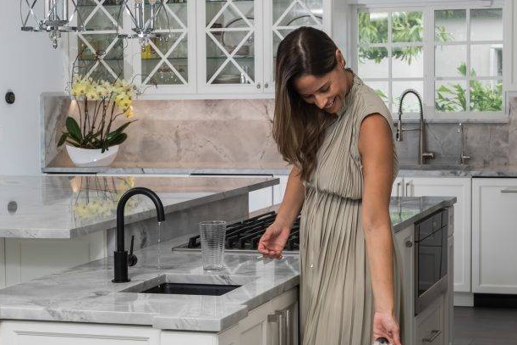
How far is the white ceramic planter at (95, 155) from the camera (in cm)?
744.9
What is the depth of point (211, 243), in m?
3.08
